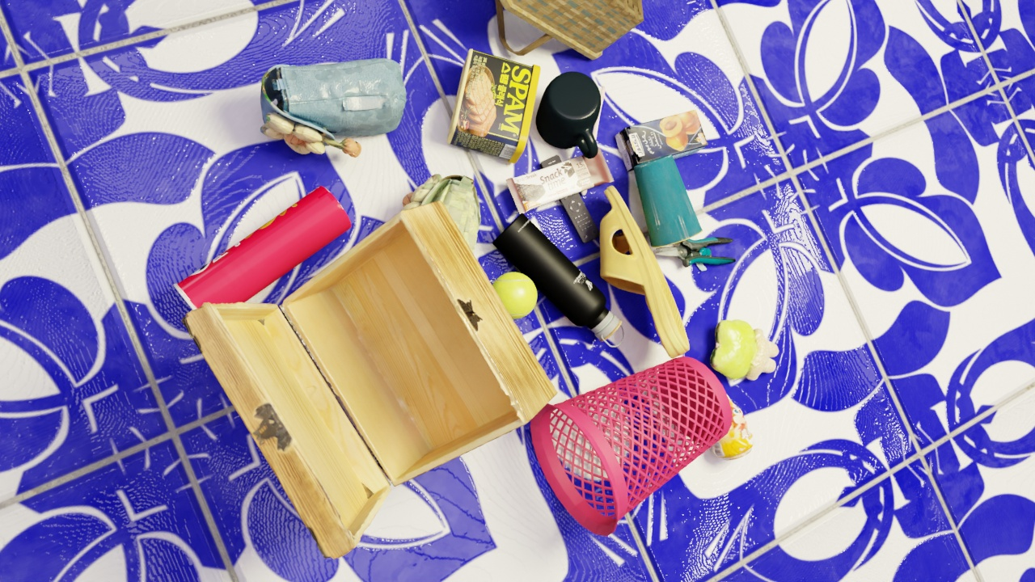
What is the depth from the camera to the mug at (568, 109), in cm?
106.9
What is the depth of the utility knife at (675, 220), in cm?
114.1
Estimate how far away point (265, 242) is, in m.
0.913
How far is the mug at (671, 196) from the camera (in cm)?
108.7
